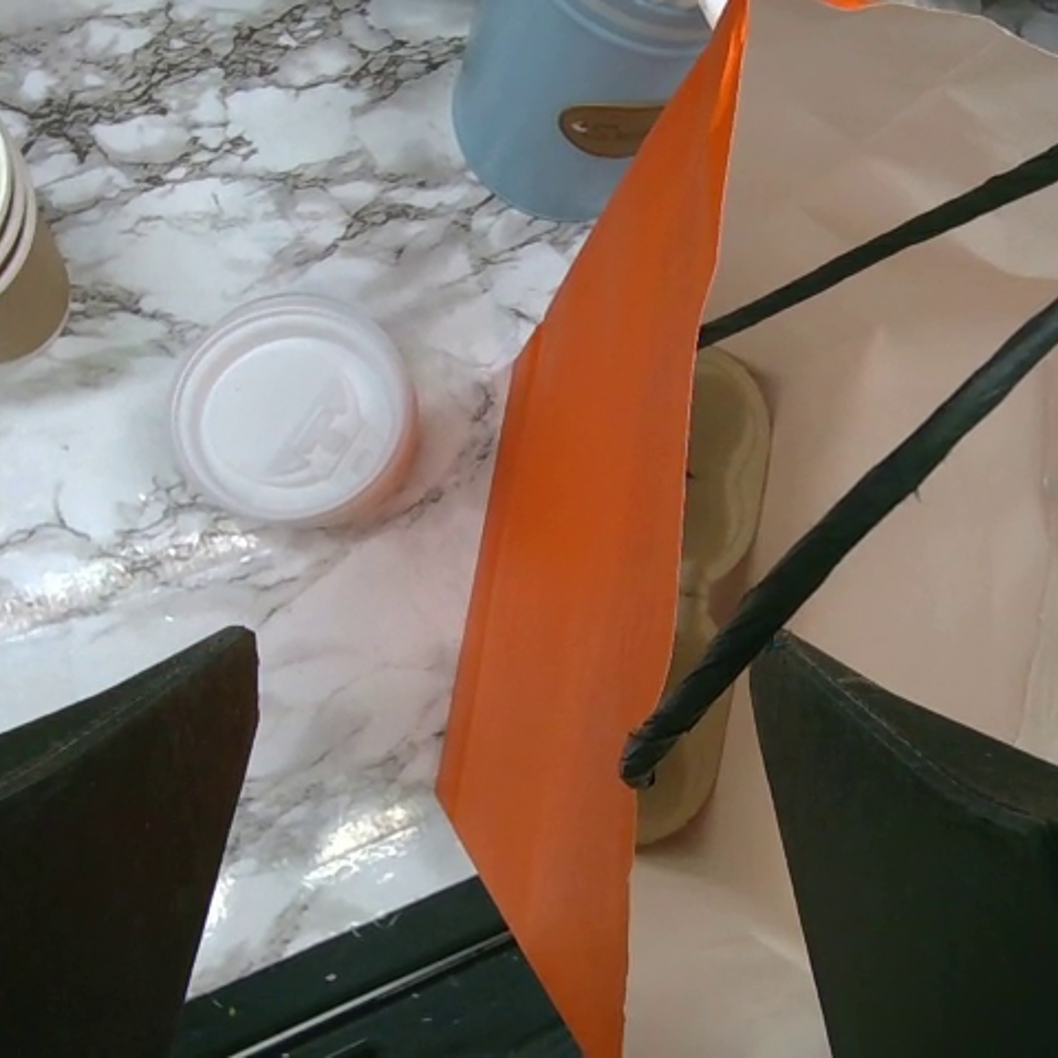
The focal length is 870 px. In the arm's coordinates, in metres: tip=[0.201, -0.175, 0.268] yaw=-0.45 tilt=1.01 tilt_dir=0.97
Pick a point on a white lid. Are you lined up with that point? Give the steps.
White lid: pixel (294, 397)
Spot straight below the gripper: (394, 643)
Offset right in the picture ≈ -0.047 m
Offset up in the picture ≈ 0.099 m
Picture right, in the arm's axes = (cos(yaw), sin(yaw)) = (cos(-0.45), sin(-0.45)) = (0.900, -0.435)
Picture up, in the arm's axes = (-sin(yaw), cos(yaw)) = (0.435, 0.900)
Move = offset right · picture right + offset up · picture up = -0.047 · (0.900, -0.435) + 0.099 · (0.435, 0.900) = (0.001, 0.110) m
Goal = tip + move = (0.201, -0.175) + (0.001, 0.110) = (0.202, -0.065) m
Length of the move = √(0.001² + 0.110²) = 0.110 m
Lined up (within 0.02 m)? 0.110 ≥ 0.02, so no
